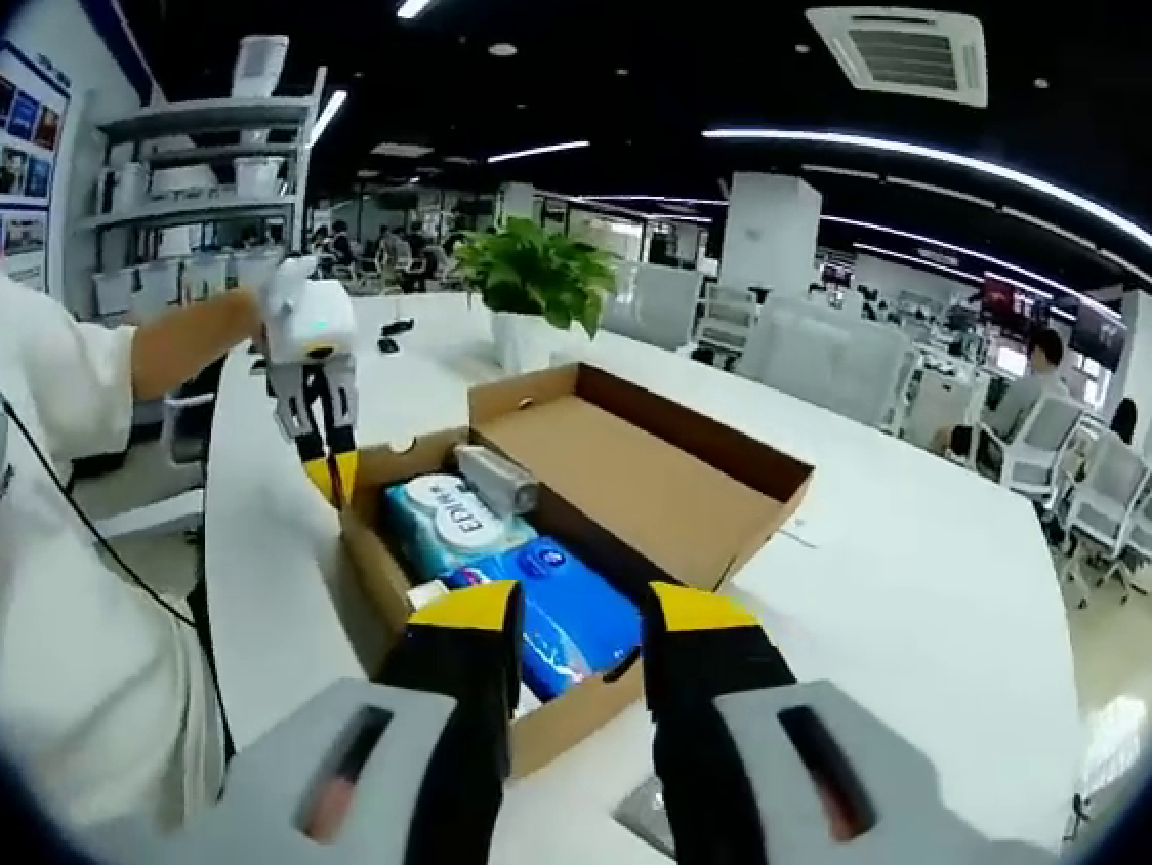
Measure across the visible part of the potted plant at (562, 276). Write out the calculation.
True span ≈ 27.6 cm
Endpoints: (490, 309), (610, 256)
Span in pixels = sqrt((610 - 490)^2 + (309 - 256)^2) = 131 px
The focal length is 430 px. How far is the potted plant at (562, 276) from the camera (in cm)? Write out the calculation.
Depth = focal length * true span / span in pixels = 430 * 27.6 / 131 = 90.6 cm
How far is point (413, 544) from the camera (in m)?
0.332
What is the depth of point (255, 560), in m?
0.305
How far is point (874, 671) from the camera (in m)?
0.247
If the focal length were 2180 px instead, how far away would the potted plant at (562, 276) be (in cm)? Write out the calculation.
Depth = focal length * true span / span in pixels = 2180 * 27.6 / 131 = 459.3 cm
